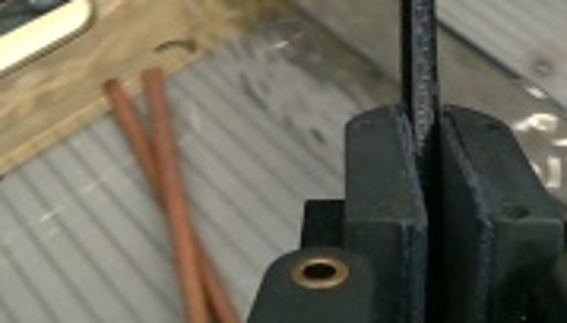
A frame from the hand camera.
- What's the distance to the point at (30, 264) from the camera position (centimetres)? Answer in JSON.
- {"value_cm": 26.1}
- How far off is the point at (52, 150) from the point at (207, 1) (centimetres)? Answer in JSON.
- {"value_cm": 8.7}
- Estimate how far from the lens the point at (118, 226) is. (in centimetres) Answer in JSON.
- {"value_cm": 26.6}
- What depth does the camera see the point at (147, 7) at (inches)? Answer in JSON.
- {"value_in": 11.5}
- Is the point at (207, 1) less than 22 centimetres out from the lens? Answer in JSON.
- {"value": false}
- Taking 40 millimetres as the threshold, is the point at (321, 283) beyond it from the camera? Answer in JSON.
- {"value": true}
